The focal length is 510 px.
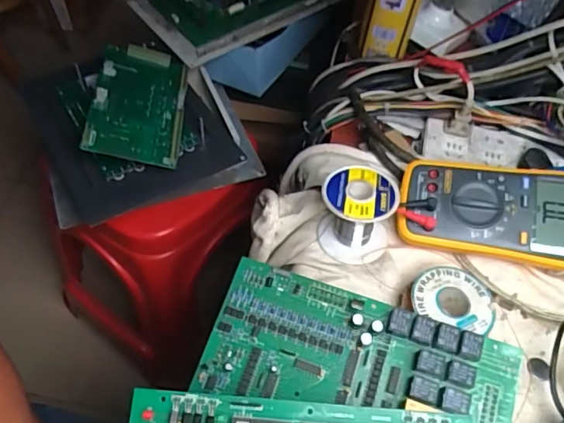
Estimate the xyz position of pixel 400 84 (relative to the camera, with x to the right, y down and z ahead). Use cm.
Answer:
(13.7, -14.7, 59.2)

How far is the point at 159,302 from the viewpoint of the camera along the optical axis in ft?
2.857

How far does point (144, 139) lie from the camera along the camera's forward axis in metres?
0.664

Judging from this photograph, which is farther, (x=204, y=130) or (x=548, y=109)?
(x=204, y=130)

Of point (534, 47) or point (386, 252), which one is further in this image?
point (534, 47)

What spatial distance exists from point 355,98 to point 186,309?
0.473 metres

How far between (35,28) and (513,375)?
5.346ft

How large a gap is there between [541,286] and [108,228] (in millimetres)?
553

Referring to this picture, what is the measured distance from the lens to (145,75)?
0.723 m

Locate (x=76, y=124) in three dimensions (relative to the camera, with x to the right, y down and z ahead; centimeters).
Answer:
(-28.8, -12.2, 71.7)

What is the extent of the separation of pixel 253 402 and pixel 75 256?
3.091 feet

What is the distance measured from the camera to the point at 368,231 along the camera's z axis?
461 millimetres

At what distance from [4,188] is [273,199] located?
3.630 ft

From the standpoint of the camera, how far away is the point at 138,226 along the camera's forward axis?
2.360 feet

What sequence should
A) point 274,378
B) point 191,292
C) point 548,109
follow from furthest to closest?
point 191,292
point 548,109
point 274,378

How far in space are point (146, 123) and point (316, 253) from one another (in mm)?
338

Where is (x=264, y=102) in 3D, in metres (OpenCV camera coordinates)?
(-0.033, -0.204, 0.957)

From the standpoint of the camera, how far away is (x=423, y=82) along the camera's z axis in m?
0.574

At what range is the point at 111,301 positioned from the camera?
3.618ft

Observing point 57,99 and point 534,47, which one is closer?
point 534,47

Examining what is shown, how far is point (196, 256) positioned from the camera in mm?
783

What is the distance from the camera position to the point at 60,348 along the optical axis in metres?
1.088

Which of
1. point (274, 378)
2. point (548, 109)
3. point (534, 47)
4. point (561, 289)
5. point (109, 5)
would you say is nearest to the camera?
point (274, 378)
